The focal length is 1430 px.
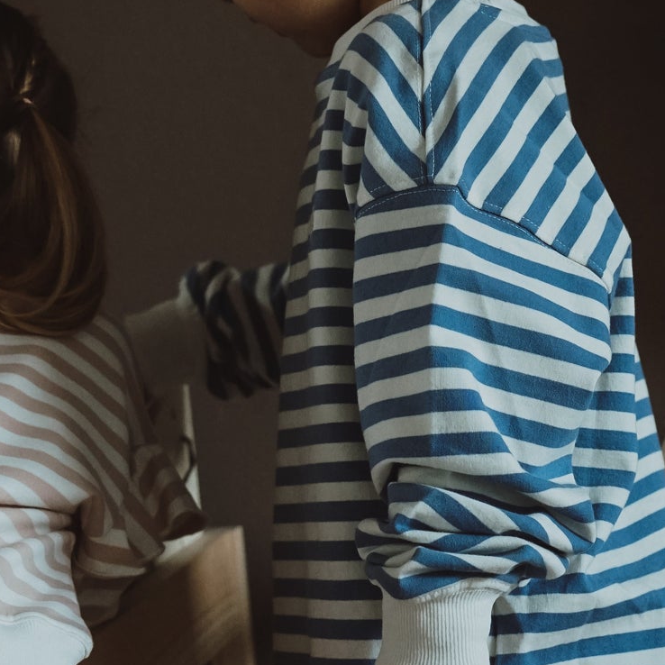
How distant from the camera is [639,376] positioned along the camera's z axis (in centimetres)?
86

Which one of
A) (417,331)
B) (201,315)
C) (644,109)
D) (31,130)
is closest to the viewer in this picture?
(417,331)

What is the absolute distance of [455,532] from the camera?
27.5 inches

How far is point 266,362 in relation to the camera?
1045 millimetres

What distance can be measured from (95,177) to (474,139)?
76 centimetres

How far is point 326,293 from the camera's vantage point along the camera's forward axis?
2.61 feet

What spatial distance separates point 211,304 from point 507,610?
1.25 feet

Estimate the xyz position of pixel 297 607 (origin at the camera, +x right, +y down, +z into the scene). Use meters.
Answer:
(-0.02, 0.16, 0.84)

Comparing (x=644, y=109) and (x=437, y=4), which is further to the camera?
(x=644, y=109)

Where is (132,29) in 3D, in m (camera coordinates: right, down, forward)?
(-0.20, -0.30, 1.40)

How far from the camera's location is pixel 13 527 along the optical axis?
793mm

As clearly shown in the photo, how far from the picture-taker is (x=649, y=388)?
1351 millimetres

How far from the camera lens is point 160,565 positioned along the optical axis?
1.06 m

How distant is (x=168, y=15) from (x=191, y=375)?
45 centimetres

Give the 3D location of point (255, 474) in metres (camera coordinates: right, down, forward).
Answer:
(-0.08, 0.14, 1.43)

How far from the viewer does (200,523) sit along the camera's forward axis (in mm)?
921

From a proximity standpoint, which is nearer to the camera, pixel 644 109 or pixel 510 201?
pixel 510 201

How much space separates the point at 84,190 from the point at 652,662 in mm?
452

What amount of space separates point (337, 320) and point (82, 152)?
0.70 meters

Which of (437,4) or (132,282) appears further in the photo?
(132,282)

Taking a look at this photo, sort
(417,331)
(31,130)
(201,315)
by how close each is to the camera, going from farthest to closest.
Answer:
(201,315) → (31,130) → (417,331)

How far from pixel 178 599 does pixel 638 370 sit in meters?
0.39

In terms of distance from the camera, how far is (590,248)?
782 mm
